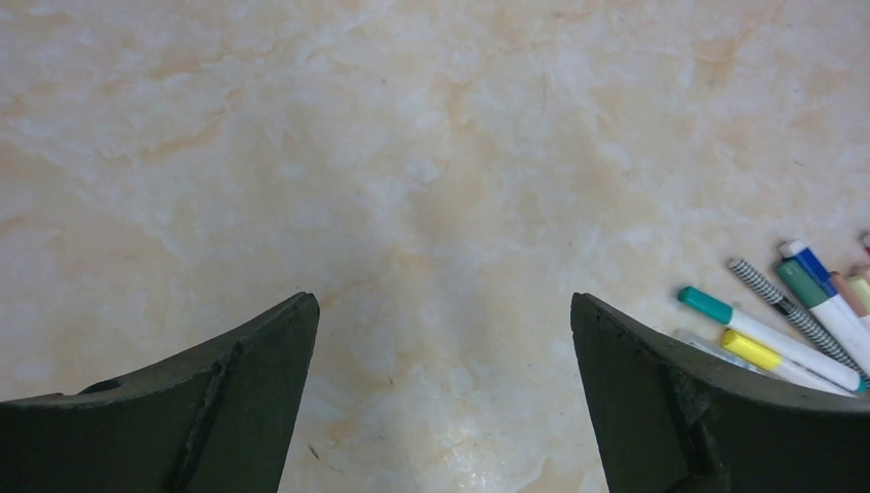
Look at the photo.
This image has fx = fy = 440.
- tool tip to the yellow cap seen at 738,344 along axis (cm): 5
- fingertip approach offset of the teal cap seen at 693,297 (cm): 7
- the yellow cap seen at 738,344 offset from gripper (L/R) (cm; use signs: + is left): -18
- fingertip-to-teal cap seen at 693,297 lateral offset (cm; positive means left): -15
